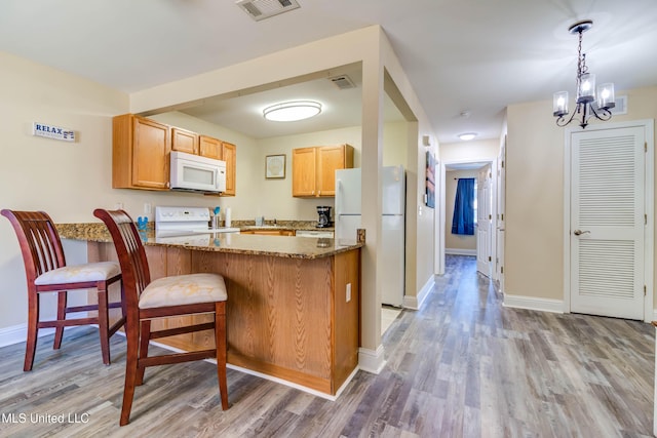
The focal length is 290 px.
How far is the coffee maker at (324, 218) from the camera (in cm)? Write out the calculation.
Endpoints: (324, 205), (324, 227)
Physical span ≈ 36.2 cm
Span in the image = 227 − 205 = 22 px
Depth = focal length × physical span / span in the image = 290 × 36.2 / 22 = 477.2 cm
